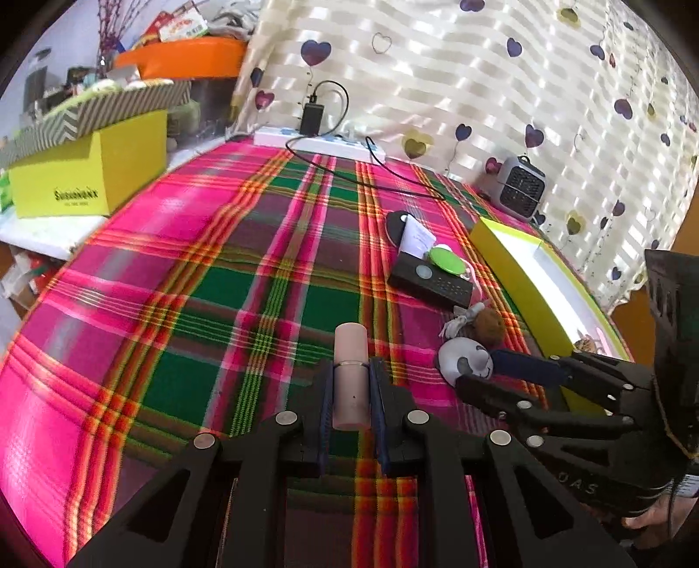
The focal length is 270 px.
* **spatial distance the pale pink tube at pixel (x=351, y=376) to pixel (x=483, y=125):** 62.7 cm
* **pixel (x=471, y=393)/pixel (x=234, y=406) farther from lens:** Pixel (x=471, y=393)
